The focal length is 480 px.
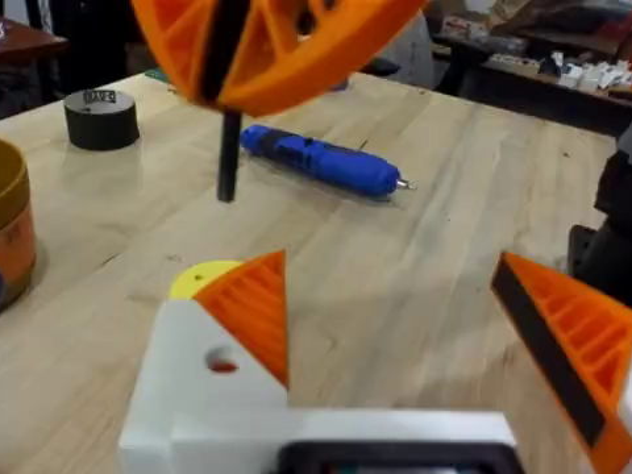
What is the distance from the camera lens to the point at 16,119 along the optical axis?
0.61 meters

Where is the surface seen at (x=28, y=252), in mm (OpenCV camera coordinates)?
(-224, 12, 356)

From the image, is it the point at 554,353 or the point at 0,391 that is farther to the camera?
the point at 0,391

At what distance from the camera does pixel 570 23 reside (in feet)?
5.73

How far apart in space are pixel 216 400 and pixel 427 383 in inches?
10.97

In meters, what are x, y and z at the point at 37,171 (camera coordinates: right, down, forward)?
(-0.315, -0.074, 0.521)

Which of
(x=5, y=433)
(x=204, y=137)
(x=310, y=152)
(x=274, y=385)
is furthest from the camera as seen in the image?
(x=204, y=137)

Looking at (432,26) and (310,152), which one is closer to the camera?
(310,152)

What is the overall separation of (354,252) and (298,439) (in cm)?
38.9

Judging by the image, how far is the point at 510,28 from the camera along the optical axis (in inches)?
71.68

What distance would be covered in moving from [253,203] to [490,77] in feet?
5.60

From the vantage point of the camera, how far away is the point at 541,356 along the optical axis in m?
0.19

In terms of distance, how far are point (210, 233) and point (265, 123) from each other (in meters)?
0.30

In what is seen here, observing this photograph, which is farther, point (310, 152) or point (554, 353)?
point (310, 152)

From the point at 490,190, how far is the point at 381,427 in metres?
0.59

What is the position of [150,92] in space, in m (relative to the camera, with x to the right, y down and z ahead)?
(-0.269, -0.234, 0.763)

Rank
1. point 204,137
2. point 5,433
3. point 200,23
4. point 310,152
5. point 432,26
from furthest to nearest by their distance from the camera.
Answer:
point 432,26, point 204,137, point 310,152, point 5,433, point 200,23

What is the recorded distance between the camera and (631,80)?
1.65 m

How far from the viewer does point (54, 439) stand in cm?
28.0

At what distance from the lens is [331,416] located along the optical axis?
0.11 meters

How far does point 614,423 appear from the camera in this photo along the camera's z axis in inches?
5.56

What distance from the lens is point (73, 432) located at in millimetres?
286

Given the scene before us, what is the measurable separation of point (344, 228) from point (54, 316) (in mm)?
292
